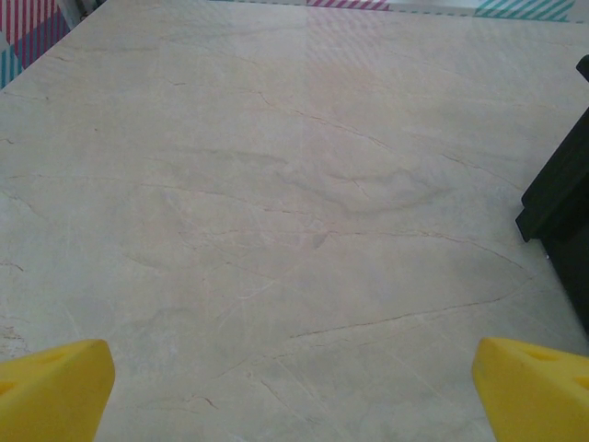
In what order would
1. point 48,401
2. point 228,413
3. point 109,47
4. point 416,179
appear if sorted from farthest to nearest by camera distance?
point 109,47, point 416,179, point 228,413, point 48,401

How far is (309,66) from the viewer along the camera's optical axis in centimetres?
29.0

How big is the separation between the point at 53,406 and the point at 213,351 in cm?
8.2

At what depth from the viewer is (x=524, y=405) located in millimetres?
75

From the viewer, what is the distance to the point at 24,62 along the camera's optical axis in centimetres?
35.3

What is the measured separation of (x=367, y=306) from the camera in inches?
6.39

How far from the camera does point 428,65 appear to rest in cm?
28.9

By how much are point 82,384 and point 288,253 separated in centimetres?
11.1

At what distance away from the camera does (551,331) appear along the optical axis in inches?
6.06

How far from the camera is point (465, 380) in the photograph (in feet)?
0.466

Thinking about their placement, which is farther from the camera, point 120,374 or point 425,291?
point 425,291

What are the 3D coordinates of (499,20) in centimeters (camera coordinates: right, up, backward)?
(20.0, 19.2, -34.0)

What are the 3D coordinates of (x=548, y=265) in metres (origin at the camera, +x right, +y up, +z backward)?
(0.127, -0.021, -0.174)

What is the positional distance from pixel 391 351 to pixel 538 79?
25.6 cm

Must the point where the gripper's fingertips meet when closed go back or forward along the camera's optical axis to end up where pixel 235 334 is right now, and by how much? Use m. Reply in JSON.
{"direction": "forward", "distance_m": 0.062}

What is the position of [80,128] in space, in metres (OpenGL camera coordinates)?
(-0.141, 0.063, -0.243)

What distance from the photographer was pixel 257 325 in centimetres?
15.7

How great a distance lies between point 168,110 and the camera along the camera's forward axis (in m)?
0.255

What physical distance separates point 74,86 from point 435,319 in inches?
11.70

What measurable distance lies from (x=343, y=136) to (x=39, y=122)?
0.684 ft

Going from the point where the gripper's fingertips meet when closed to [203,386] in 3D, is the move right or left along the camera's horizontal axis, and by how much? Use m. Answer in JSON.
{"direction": "left", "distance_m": 0.034}

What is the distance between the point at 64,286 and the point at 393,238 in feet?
0.530

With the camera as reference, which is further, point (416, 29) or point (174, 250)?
point (416, 29)

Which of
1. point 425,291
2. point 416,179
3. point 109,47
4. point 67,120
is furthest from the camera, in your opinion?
point 109,47

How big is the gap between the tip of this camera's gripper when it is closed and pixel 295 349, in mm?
60

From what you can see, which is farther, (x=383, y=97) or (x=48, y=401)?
(x=383, y=97)

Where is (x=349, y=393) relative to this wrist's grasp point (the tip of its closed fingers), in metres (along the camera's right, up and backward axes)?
(0.023, -0.031, -0.047)
